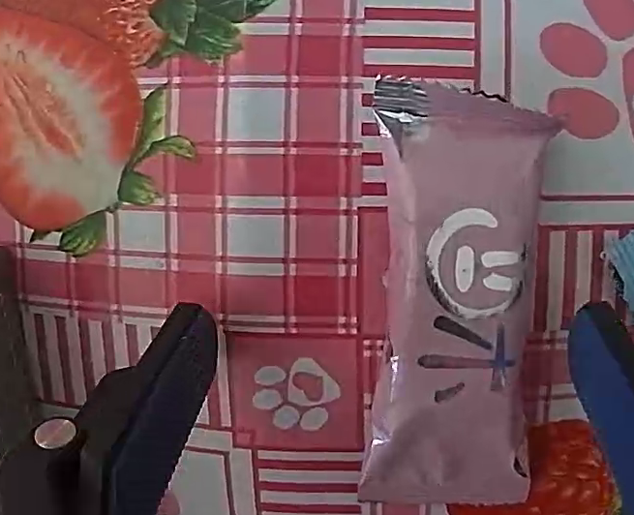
Prompt: please estimate depth for the surface at x=550, y=351
Options: 12.7 cm | 18.0 cm | 25.6 cm
Response: 12.7 cm

Prompt: At what distance from the camera does the pink bar seen at x=460, y=303 appear?
Options: 7.5 cm | 11.2 cm
Response: 11.2 cm

Prompt: 9 cm: is the surface at x=153, y=85 farther than that from the camera?
Options: Yes | No
Response: Yes

Prompt: Estimate the real-world distance between the pink bar seen at x=460, y=303 and the surface at x=550, y=351.
Options: 2.0 cm | 0.8 cm | 3.2 cm | 1.2 cm
Response: 3.2 cm

Prompt: Not the pixel distance, the real one: how far is the surface at x=245, y=197 from the surface at x=433, y=298?
Options: 4.4 cm | 7.7 cm
Response: 4.4 cm

Prompt: Camera-to-surface at x=61, y=351 range?
Options: 13.7 cm | 21.3 cm | 33.3 cm | 8.7 cm
Response: 13.7 cm

Prompt: Compute the depth of the surface at x=269, y=345 in camera coordinates.
Options: 4.2 cm | 8.9 cm | 6.1 cm | 13.0 cm
Response: 13.0 cm

Prompt: How far is the surface at x=245, y=197 from where the picture was taken?
Options: 20.8 cm | 12.5 cm
Response: 12.5 cm

